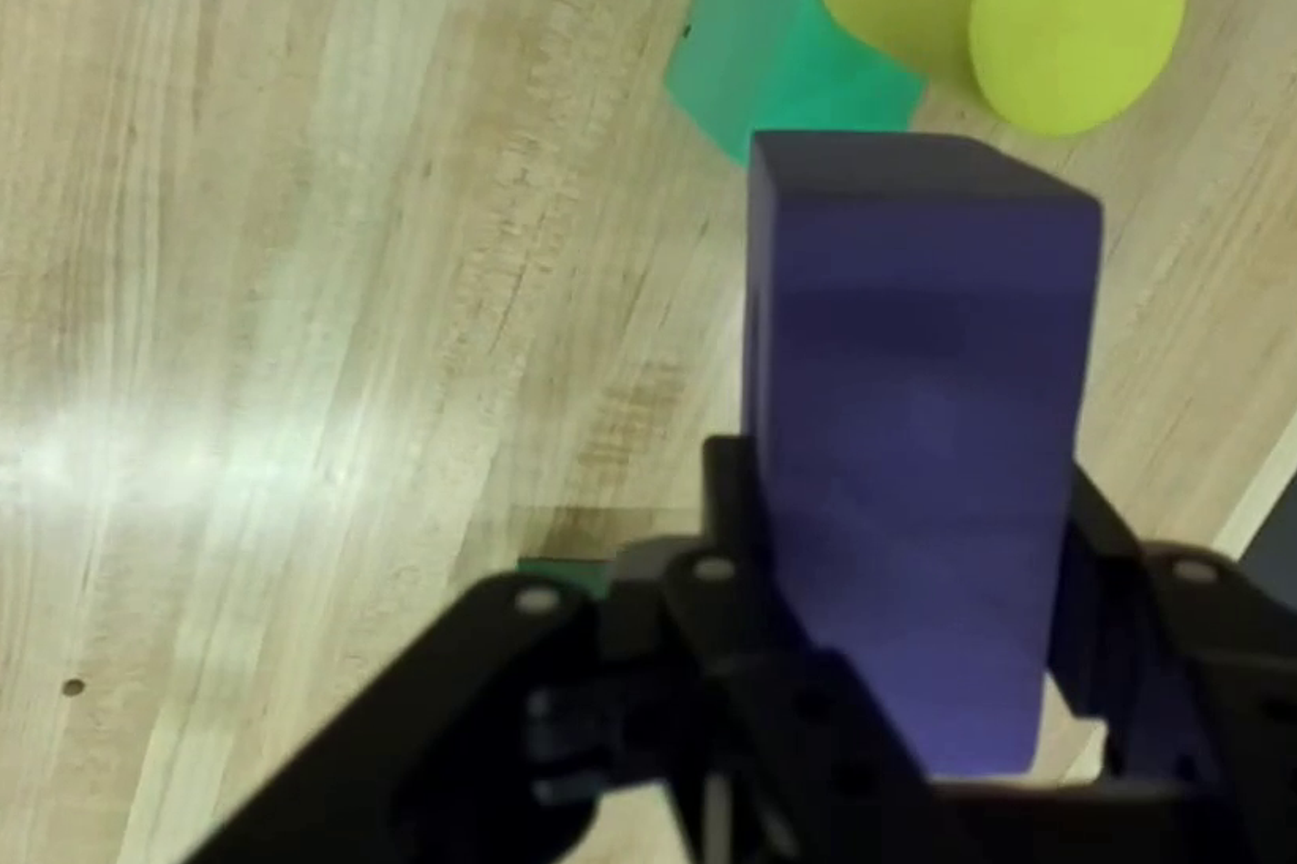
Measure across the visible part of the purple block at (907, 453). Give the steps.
Real size ≈ 3.8 cm
Edges: (757, 449), (1071, 458)
Size in pixels = √((1071 - 757)² + (458 - 449)²) = 314 px
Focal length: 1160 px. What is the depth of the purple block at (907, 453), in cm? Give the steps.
Depth = focal length × real size / size in pixels = 1160 × 3.8 / 314 = 14.0 cm
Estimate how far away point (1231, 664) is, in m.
0.102
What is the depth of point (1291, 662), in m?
0.104
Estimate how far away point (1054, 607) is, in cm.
14.8
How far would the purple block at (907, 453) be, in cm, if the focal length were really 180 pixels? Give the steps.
Depth = focal length × real size / size in pixels = 180 × 3.8 / 314 = 2.2 cm
